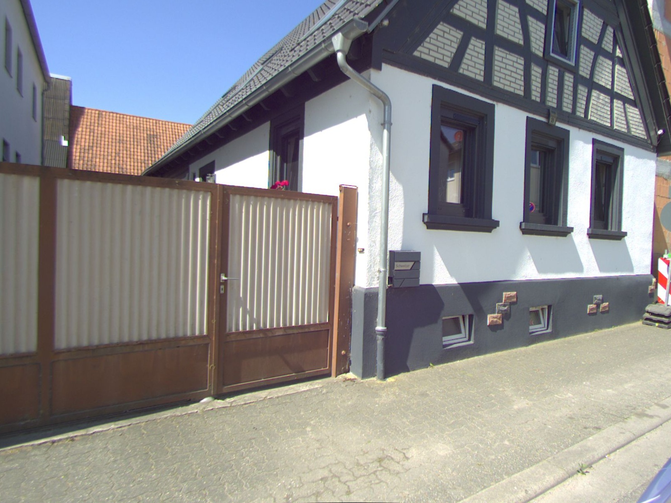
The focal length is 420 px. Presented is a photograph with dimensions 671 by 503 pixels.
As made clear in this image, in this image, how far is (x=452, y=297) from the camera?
489cm

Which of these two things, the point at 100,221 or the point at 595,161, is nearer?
the point at 100,221

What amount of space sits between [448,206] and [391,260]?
1.22m

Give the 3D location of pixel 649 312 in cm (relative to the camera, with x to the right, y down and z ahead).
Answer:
(576, 107, 738)

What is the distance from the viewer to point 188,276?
11.8 ft

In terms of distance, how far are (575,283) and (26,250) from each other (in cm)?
675

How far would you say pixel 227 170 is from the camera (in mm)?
8127

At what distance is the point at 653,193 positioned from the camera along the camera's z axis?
7.80 meters

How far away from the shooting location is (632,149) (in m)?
7.25

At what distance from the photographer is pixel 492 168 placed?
5.24 meters

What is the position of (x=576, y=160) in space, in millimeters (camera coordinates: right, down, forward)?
(3768, -1374, 6335)

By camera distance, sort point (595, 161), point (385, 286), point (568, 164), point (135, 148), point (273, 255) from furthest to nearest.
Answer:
point (135, 148) > point (595, 161) > point (568, 164) > point (385, 286) > point (273, 255)

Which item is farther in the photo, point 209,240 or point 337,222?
point 337,222

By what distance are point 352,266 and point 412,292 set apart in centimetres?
73

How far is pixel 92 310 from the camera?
3.22m

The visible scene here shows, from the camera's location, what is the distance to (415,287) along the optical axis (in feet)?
15.1

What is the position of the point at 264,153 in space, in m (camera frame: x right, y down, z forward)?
(-1.10, -1.49, 6.58)

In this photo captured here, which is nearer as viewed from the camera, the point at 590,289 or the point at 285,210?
the point at 285,210

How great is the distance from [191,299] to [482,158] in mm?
3790

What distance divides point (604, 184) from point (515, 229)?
304 centimetres

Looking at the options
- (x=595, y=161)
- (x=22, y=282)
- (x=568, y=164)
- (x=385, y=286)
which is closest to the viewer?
(x=22, y=282)

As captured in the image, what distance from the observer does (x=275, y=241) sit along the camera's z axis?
400cm

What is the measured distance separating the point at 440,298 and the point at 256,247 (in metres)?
2.19
